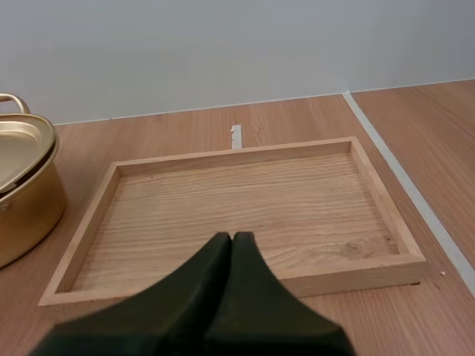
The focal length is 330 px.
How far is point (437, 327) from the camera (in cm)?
20.4
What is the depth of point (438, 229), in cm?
26.6
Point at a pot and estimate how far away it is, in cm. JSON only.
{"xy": [21, 193], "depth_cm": 24.7}
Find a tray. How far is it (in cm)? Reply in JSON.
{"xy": [243, 205], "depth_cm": 29.5}
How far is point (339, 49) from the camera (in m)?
0.438
